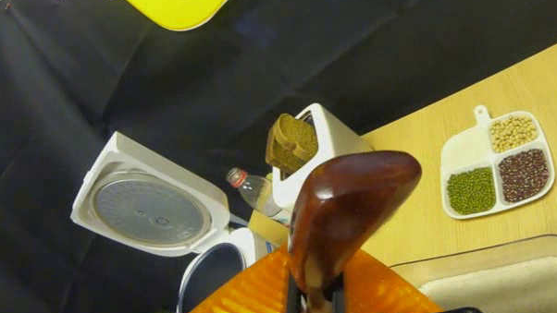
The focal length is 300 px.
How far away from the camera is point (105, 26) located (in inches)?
23.54

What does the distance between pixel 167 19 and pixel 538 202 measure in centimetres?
74.1

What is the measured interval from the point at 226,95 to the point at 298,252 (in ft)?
2.108

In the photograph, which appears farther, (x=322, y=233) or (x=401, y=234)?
(x=401, y=234)

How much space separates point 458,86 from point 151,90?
2.429ft

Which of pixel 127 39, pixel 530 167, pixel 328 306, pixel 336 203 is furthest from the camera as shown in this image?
pixel 127 39

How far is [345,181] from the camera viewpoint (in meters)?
0.073

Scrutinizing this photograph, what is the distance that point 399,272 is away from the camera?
1.162ft

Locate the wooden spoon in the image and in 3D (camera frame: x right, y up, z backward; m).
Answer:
(342,214), at (0.017, -0.018, -0.077)

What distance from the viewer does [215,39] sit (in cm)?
58.2

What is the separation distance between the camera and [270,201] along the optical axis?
0.445m

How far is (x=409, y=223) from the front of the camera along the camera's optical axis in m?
0.396

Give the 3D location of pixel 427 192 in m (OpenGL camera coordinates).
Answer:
(0.219, -0.067, -0.401)

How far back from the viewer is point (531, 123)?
289 mm

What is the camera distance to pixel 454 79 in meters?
0.502

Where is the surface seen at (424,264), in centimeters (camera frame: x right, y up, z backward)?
(18.3, -16.8, -33.3)

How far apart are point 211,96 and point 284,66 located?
21.3 centimetres

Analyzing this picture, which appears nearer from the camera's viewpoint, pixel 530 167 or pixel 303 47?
pixel 530 167
